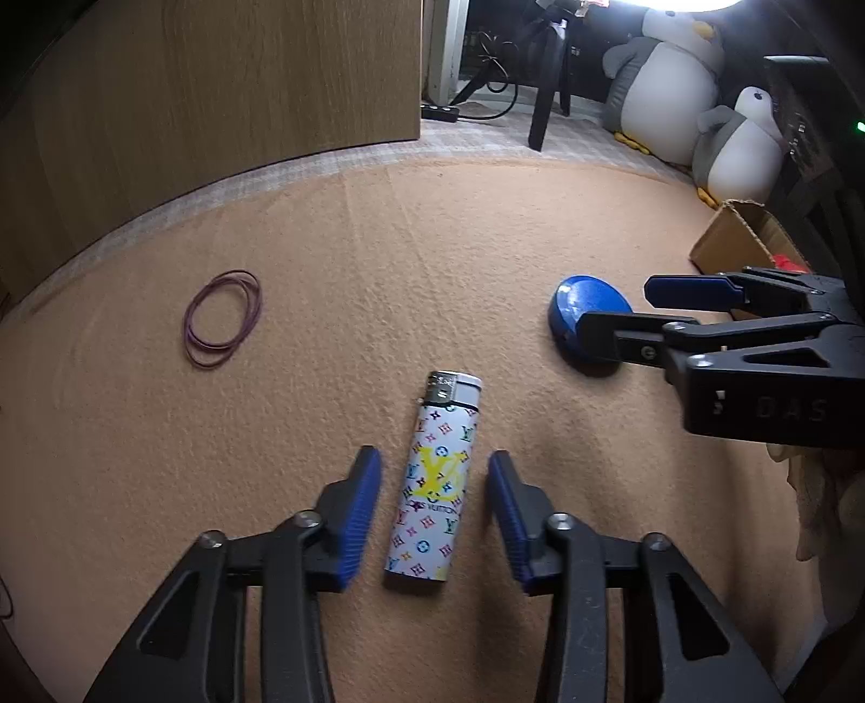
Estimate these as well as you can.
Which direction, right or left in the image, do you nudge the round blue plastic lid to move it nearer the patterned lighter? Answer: Left
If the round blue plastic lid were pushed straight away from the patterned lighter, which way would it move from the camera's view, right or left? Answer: Right
